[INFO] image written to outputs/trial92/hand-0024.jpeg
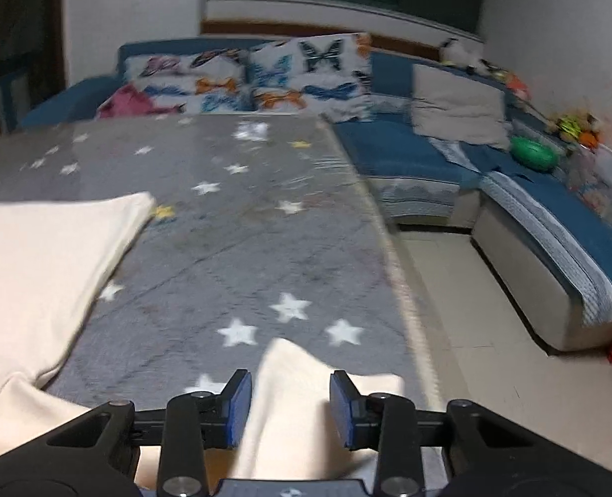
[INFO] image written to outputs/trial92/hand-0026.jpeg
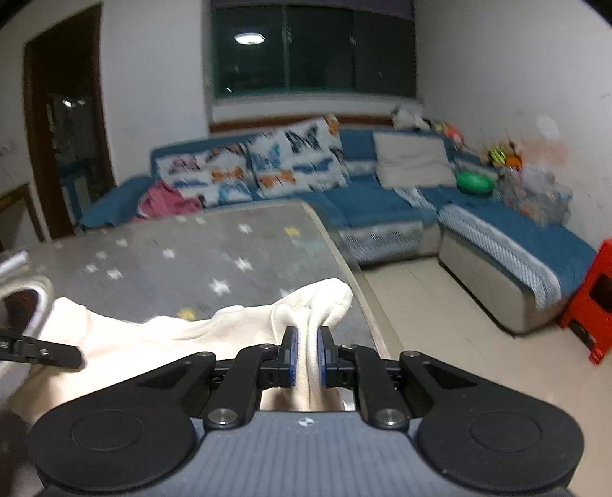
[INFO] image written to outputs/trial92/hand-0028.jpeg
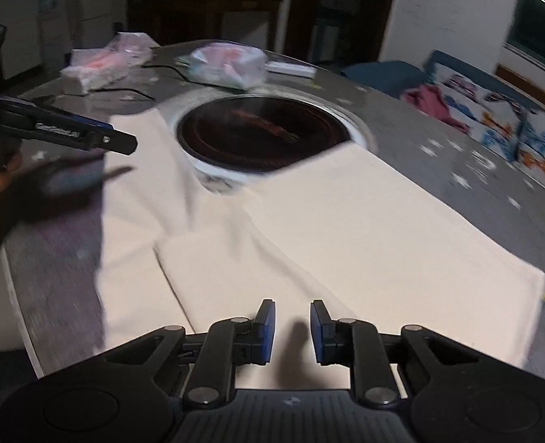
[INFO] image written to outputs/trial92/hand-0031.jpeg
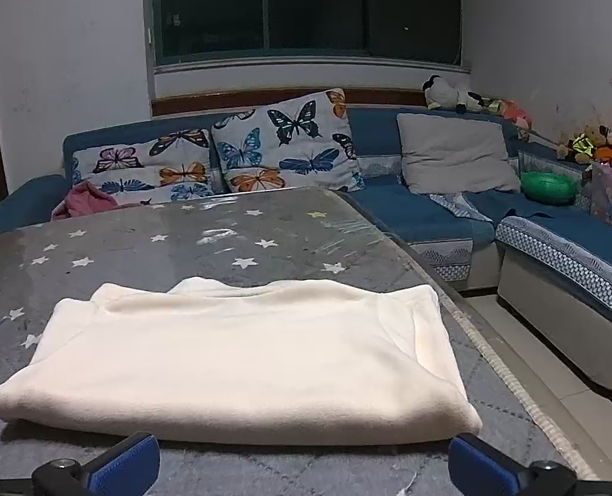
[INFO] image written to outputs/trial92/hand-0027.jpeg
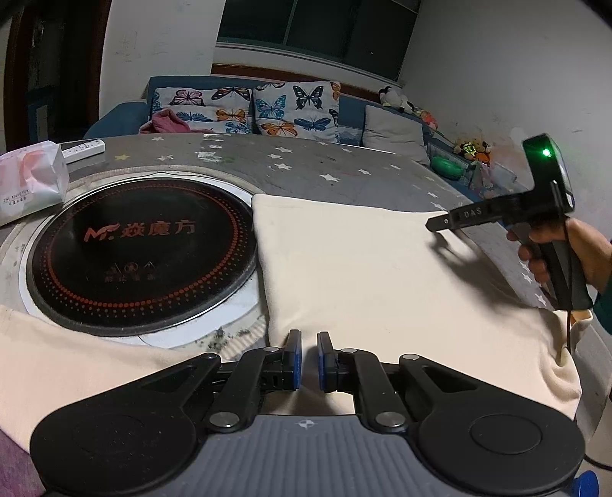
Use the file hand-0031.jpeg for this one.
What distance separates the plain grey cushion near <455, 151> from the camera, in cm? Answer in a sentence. Seen from the camera, the plain grey cushion near <455, 151> lies at a depth of 207 centimeters.
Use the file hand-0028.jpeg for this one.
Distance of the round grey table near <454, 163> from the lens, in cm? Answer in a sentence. The estimated depth of the round grey table near <454, 163> from the camera is 38 centimeters.
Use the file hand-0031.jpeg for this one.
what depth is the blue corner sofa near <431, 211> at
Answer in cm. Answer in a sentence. The camera is separated from the blue corner sofa near <431, 211> by 171 centimeters.
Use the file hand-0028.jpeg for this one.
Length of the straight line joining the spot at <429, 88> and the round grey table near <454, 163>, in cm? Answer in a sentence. The spot at <429, 88> and the round grey table near <454, 163> are 126 centimeters apart.
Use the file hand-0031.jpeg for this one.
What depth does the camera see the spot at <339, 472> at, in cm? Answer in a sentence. The spot at <339, 472> appears at a camera distance of 20 centimeters.
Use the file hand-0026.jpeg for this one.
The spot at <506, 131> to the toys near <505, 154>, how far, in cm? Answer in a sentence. In the real scene, the spot at <506, 131> and the toys near <505, 154> are separated by 19 centimeters, point to point.
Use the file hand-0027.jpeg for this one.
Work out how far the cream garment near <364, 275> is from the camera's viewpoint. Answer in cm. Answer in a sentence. From the lens, the cream garment near <364, 275> is about 24 centimeters away.
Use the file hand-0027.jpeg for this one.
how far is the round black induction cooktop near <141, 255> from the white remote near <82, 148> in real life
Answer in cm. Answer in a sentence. Going straight from the white remote near <82, 148> to the round black induction cooktop near <141, 255> covers 30 centimeters.
